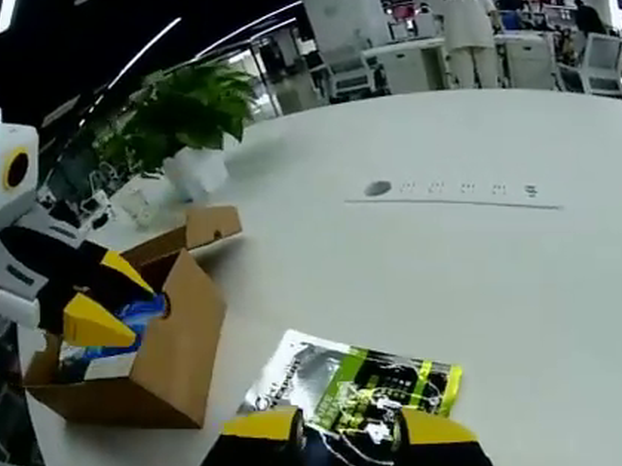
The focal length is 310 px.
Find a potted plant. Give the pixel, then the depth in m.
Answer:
(186, 120), 0.604 m

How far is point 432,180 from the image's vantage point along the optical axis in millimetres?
413

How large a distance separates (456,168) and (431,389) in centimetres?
33.7

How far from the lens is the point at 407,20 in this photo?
4.624m

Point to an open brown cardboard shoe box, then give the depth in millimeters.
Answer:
[149, 345], 211 millimeters

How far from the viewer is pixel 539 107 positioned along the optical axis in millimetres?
530

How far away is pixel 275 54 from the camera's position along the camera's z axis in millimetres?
5429

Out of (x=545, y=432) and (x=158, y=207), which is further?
(x=158, y=207)

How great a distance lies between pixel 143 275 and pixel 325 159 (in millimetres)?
409

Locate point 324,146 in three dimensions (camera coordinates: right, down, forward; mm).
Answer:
(27, -194, 681)

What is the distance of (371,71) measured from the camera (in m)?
2.867

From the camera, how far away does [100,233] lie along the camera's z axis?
0.946 m

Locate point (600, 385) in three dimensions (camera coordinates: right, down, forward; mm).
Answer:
(199, 101, 127)

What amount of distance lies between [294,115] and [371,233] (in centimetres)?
89.1

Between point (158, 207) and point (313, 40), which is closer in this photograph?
point (158, 207)

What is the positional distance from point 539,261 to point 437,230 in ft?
0.392

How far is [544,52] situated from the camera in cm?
186.4

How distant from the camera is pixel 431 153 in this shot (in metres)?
0.483

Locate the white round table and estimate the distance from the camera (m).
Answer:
[569,284], 0.203 m
